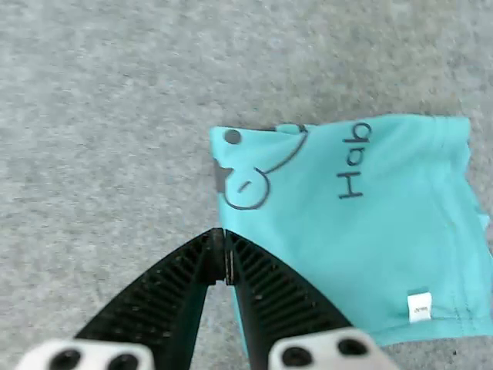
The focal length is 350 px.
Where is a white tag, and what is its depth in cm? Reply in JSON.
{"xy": [420, 306], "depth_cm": 21.3}
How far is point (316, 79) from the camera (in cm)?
23.5
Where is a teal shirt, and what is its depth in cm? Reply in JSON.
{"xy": [353, 230], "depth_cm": 20.8}
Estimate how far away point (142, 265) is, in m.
0.22
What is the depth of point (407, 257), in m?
0.21
